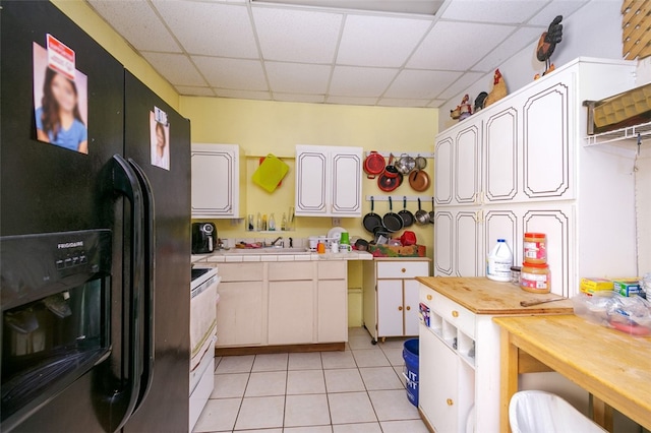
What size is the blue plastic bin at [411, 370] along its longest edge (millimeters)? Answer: 369 mm
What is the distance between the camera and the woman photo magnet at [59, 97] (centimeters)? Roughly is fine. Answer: 69 cm
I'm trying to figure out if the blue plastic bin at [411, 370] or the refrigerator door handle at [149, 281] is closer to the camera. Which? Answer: the refrigerator door handle
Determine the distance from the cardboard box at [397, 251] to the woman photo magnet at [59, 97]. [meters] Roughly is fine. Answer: 2.31 m
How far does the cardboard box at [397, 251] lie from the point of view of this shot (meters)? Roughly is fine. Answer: 2.59 m
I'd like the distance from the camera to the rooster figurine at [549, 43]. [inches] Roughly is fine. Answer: 67 in
